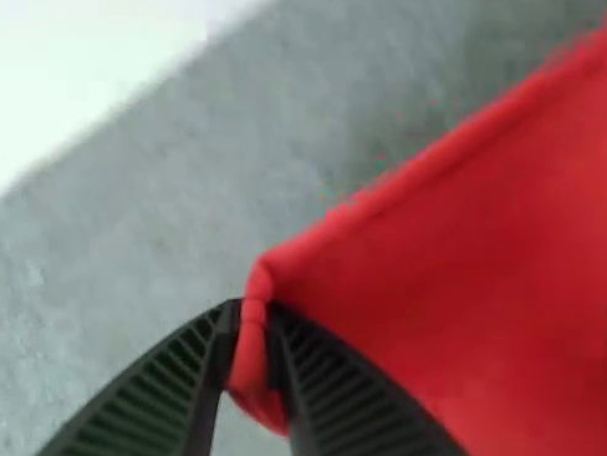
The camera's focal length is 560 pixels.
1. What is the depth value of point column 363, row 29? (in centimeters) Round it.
22 centimeters
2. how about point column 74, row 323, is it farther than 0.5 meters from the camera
nope
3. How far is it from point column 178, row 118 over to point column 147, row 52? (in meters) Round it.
0.03 meters
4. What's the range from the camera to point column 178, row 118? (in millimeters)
232 millimeters
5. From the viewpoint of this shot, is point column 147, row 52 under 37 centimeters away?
yep
